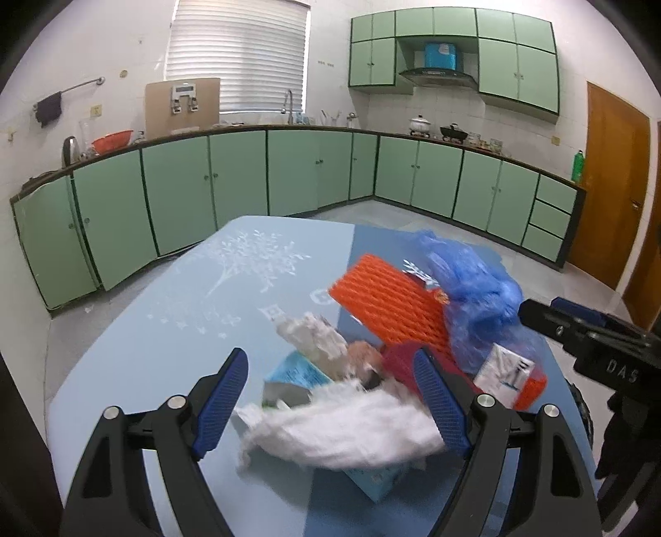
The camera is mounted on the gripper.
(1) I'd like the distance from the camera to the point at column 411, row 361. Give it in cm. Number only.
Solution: 14.7
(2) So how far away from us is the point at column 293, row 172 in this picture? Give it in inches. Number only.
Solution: 71.2
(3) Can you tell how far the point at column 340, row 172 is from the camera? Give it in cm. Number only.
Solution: 215.7
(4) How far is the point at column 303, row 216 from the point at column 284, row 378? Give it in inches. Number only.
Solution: 78.7
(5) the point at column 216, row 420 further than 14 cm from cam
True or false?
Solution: false
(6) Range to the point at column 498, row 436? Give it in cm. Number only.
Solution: 5.0
